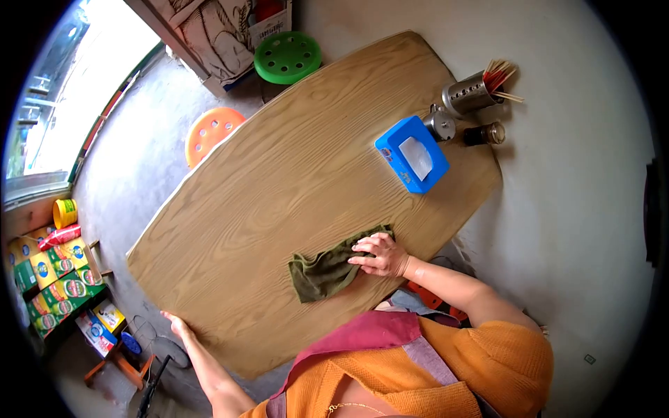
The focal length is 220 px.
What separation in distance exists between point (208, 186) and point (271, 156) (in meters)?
0.173

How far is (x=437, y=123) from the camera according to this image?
44.7 cm

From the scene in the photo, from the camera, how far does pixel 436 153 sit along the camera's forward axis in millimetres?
444

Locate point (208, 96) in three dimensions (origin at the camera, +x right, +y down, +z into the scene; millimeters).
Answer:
(-734, -689, 975)

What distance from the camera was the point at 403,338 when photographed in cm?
22.0

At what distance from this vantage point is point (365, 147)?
1.617 ft

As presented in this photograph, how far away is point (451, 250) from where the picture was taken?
1510 mm

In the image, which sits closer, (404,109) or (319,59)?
(404,109)

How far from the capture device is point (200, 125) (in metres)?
0.670

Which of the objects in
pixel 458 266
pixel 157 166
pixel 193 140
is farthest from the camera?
pixel 458 266

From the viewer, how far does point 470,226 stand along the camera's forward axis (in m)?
0.992

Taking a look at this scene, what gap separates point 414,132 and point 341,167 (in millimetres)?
189

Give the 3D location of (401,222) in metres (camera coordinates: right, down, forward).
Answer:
(0.179, 0.025, 0.533)

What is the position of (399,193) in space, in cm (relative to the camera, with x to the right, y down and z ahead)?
(16.9, -4.9, 52.3)

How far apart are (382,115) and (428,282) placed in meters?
0.421

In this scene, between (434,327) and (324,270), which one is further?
(324,270)

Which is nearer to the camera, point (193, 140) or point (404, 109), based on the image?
point (404, 109)

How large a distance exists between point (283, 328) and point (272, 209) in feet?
1.116

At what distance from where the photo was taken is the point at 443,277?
16.80 inches

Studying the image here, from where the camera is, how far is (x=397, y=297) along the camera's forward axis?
55.5cm

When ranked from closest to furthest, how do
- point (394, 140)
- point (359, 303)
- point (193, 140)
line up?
point (394, 140), point (359, 303), point (193, 140)

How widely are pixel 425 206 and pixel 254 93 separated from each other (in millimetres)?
1061

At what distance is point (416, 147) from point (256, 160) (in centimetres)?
36.3
